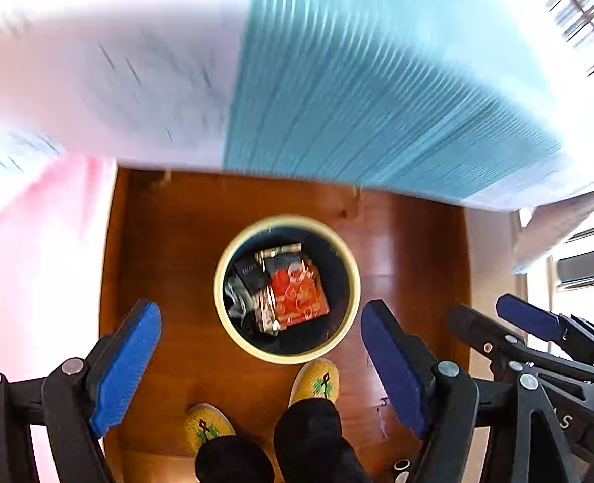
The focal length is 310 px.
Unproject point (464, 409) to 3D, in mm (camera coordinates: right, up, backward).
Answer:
(43, -42, -62)

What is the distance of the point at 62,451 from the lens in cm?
3.9

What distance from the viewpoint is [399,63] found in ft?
0.361

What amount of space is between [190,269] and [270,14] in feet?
2.139

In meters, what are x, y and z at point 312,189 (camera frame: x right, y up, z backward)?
(0.040, 0.133, -0.797)

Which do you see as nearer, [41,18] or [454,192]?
[41,18]

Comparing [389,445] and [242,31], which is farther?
[389,445]

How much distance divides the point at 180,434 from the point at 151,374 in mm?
172

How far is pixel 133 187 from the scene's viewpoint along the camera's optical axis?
665 mm

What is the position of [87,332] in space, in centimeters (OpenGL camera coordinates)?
(-25.3, -11.8, -30.9)

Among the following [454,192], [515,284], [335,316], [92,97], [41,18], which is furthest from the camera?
[515,284]

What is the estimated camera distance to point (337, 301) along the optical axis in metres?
0.569

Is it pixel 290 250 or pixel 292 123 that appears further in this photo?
pixel 290 250

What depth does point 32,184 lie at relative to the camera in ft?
0.621

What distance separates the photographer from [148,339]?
0.332ft

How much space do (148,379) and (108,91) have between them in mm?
683

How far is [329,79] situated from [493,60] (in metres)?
0.090

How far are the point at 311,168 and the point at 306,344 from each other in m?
0.453

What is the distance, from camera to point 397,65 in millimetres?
111

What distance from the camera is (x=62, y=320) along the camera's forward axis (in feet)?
0.783

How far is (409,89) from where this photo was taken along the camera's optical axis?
12.4cm

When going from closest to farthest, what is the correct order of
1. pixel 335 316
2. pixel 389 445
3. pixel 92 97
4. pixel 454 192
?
pixel 92 97 → pixel 454 192 → pixel 335 316 → pixel 389 445

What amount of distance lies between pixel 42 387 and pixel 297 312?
0.545 m
